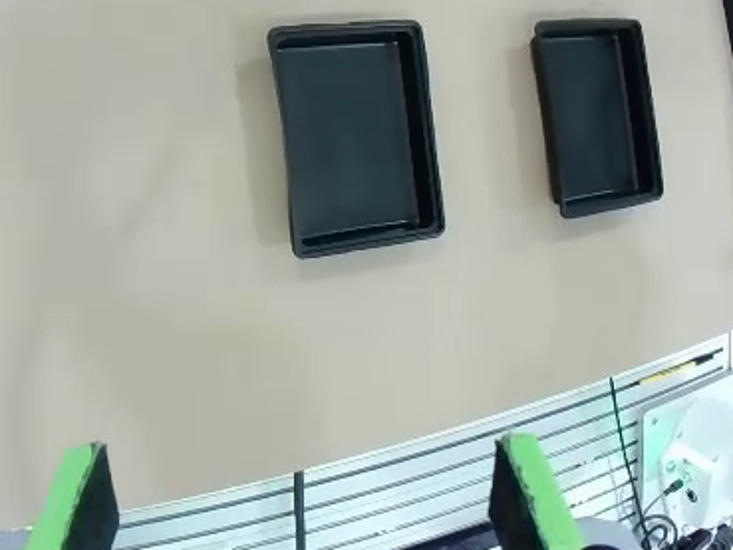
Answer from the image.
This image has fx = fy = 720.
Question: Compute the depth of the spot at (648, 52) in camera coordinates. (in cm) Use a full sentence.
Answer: Measured from the camera, the spot at (648, 52) is 72.2 cm away.

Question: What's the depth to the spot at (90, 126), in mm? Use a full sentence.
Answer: The distance from the camera to the spot at (90, 126) is 533 mm.

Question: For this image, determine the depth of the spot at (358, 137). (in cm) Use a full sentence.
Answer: The spot at (358, 137) appears at a camera distance of 61.4 cm.

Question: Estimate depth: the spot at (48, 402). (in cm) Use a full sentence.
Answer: From the lens, the spot at (48, 402) is about 54.9 cm away.

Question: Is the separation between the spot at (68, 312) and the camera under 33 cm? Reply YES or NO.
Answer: NO

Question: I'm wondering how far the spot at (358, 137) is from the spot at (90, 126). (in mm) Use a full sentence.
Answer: distance from the spot at (90, 126) to the spot at (358, 137) is roughly 229 mm

